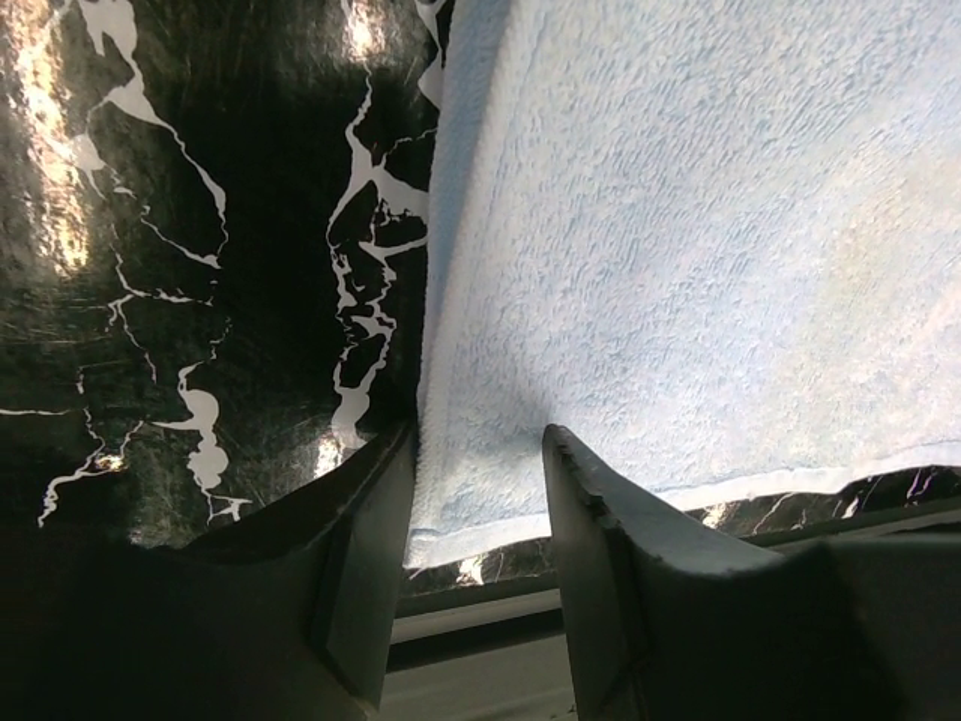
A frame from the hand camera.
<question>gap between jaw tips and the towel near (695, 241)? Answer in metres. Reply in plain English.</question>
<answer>It measures 0.074 metres.</answer>
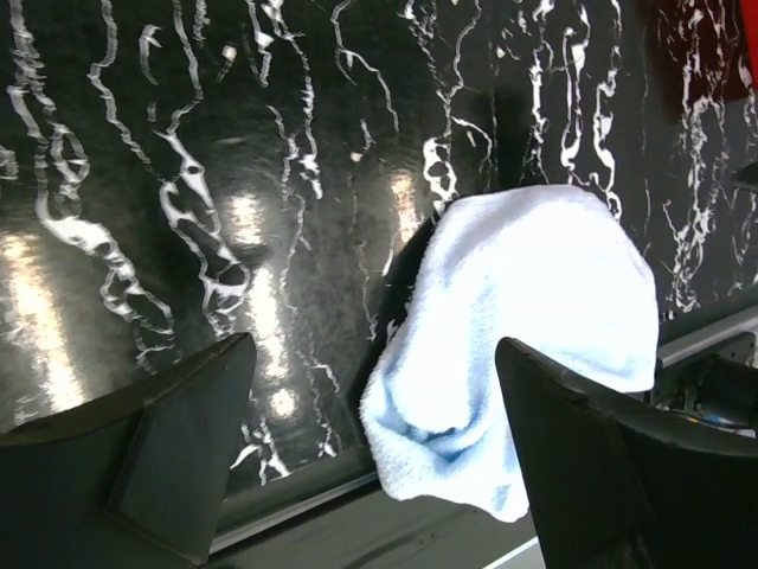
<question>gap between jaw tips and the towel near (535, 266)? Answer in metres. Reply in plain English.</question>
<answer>It measures 0.209 metres.</answer>
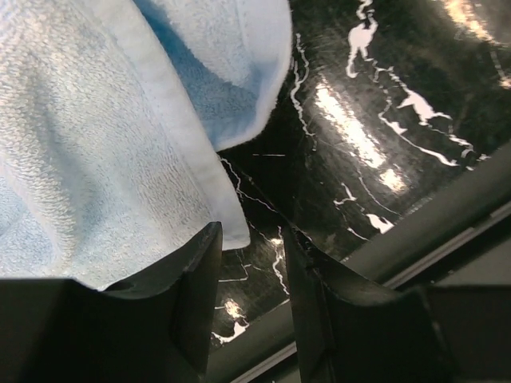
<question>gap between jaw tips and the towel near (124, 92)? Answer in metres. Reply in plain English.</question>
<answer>It measures 0.082 metres.</answer>
